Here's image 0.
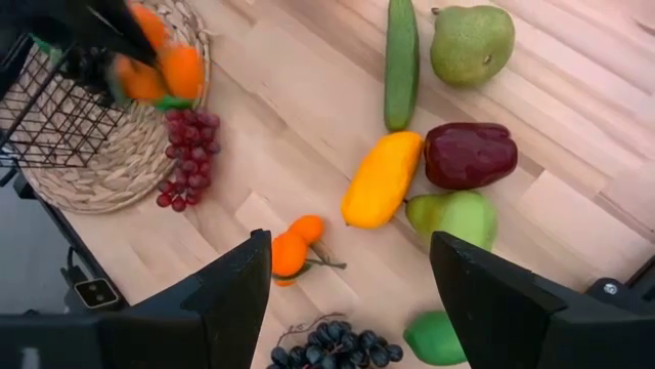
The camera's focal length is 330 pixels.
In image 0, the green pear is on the right.
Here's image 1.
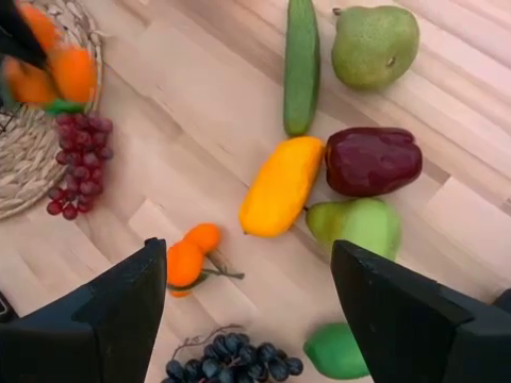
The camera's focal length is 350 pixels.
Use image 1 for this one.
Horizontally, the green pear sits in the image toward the right.
